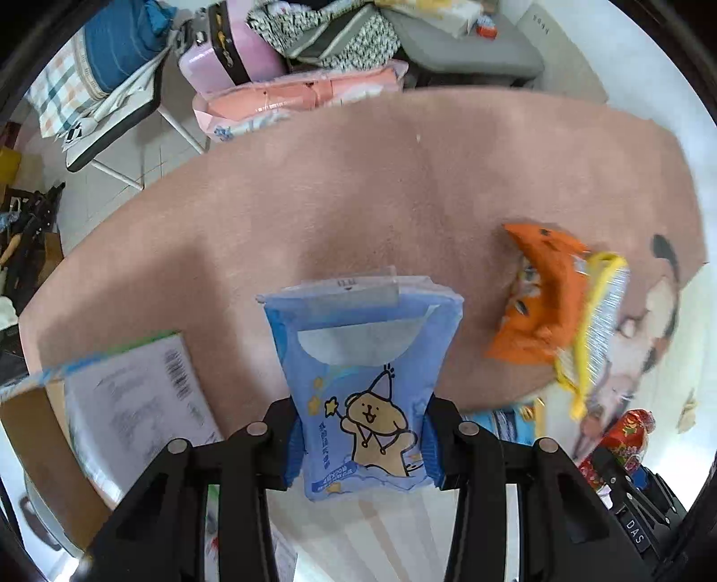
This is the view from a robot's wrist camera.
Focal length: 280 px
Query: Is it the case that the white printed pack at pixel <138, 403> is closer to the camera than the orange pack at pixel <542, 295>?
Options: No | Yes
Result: Yes
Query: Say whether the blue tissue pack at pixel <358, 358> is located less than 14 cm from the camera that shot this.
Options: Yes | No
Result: Yes
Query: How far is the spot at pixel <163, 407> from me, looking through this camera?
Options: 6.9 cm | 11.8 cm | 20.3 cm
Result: 11.8 cm
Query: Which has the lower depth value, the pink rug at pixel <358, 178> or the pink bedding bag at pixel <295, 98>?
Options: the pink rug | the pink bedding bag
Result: the pink rug
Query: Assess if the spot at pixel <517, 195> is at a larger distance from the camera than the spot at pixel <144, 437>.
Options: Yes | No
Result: Yes
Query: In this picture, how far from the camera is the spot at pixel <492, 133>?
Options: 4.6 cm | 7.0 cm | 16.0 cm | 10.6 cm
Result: 16.0 cm
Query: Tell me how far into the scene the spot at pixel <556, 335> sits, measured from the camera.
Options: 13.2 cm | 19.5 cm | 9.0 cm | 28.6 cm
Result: 13.2 cm
